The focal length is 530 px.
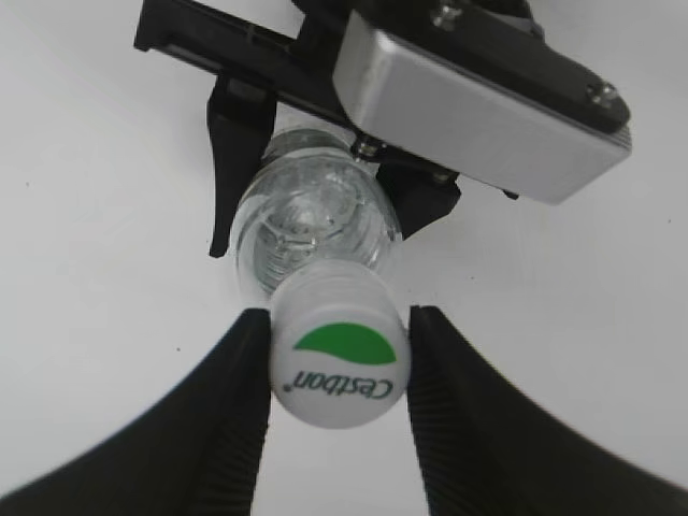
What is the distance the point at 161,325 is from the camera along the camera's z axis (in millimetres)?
283

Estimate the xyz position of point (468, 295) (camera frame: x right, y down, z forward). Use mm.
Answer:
(70, 33, 307)

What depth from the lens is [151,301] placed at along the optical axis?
0.278 m

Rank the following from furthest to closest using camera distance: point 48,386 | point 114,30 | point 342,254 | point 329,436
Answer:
point 329,436, point 48,386, point 114,30, point 342,254

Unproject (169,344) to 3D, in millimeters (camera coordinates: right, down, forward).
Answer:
(-96, 58, 287)

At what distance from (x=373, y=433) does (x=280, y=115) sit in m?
0.198

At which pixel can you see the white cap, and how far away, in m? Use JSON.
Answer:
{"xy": [340, 356], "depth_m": 0.108}

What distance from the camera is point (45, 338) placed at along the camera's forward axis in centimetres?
27.4

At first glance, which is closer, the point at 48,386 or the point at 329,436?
the point at 48,386

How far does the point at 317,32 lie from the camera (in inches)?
6.70

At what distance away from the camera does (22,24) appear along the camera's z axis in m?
0.229

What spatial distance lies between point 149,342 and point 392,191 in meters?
0.162

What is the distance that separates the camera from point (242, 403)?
0.091 meters

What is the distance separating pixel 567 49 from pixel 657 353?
20.3 centimetres

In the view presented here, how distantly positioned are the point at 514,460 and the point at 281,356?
5.5cm

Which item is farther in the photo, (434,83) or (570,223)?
(570,223)

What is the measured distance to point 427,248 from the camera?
0.964 feet

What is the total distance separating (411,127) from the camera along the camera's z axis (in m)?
0.121
